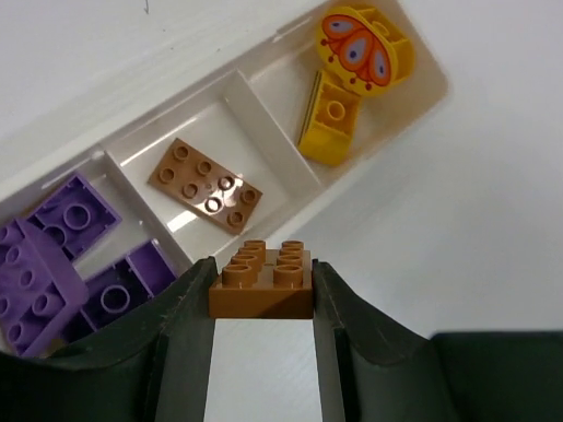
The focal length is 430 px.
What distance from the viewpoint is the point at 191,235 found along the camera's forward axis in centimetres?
26.2

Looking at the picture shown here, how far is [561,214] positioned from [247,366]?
0.316m

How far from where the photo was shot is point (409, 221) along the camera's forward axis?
0.326 metres

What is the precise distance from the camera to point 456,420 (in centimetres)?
3.4

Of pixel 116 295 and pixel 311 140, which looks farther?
pixel 311 140

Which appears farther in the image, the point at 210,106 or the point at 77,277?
the point at 210,106

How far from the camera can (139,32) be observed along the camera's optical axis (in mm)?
271

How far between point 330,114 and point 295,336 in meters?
0.152

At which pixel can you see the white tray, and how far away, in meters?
(213, 113), 0.278 meters

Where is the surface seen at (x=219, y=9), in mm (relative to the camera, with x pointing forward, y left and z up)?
(293, 42, 137)

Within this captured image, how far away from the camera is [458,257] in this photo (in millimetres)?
339

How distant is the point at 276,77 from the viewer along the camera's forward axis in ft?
0.982

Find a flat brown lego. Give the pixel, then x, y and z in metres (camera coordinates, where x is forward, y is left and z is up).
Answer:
(203, 186), at (0.262, 0.047, 0.015)

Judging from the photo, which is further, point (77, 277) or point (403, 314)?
point (403, 314)

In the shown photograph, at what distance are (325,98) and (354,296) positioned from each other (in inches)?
8.35

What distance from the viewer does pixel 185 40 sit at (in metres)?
0.282

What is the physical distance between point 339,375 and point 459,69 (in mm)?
356

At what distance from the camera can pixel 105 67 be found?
261mm

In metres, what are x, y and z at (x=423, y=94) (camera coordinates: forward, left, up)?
(0.291, -0.097, 0.079)
